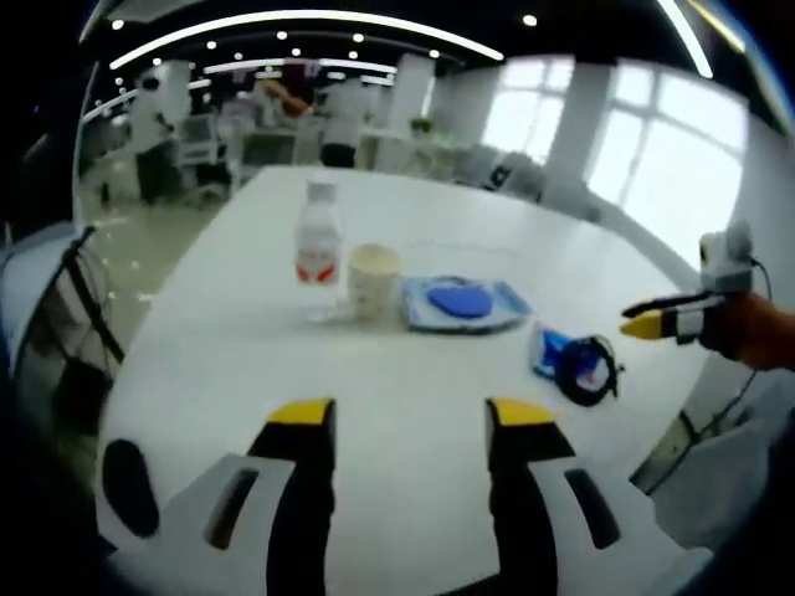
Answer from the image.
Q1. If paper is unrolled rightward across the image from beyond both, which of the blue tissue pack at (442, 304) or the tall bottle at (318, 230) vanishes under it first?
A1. the tall bottle

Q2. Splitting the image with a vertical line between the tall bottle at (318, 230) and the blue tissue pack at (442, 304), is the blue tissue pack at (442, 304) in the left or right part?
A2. right

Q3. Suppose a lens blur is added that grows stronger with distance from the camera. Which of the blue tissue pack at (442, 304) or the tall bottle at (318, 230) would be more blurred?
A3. the blue tissue pack

